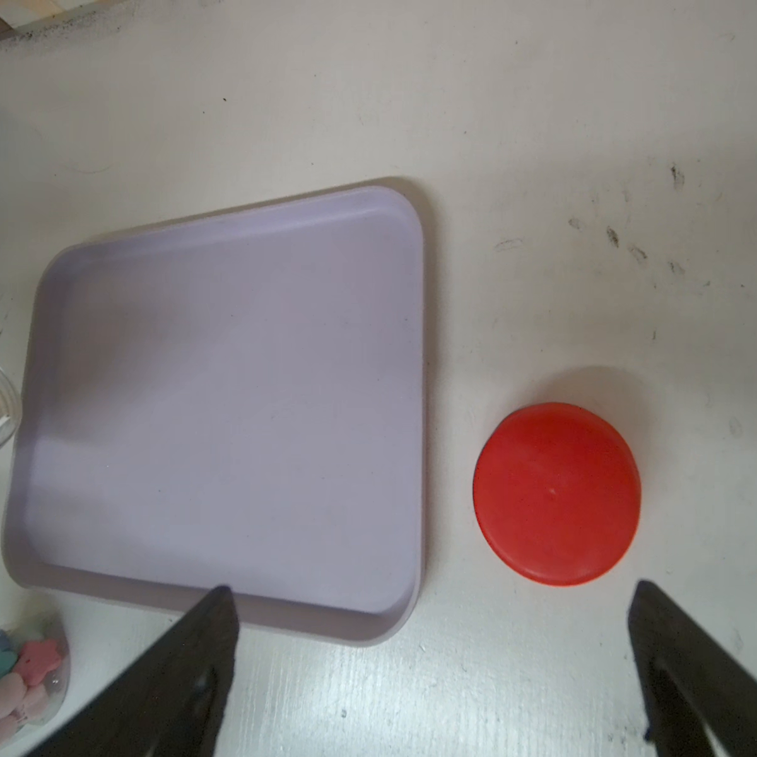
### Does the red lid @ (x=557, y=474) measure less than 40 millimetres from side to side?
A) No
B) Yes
A)

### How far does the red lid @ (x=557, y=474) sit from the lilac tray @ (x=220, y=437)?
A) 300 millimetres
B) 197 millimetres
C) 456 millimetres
B)

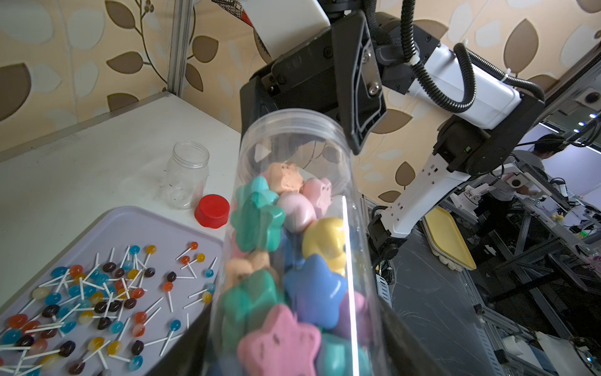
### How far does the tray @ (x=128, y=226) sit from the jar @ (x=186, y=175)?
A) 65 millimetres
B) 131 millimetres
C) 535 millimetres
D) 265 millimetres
B)

